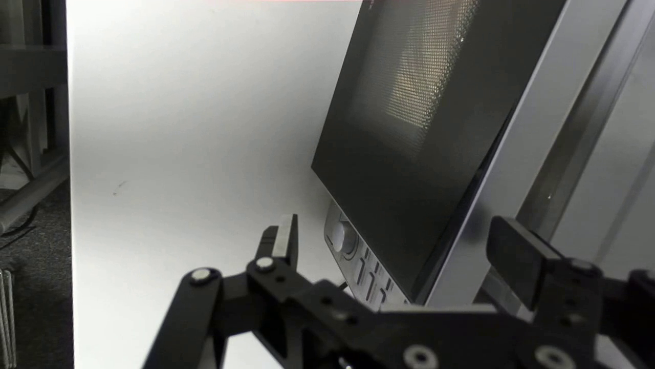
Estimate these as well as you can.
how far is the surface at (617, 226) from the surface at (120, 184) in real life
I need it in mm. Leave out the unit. 401
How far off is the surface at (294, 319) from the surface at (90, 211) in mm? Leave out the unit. 353
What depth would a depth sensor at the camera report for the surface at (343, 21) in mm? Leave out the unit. 355
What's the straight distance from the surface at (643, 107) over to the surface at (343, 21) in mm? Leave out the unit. 266
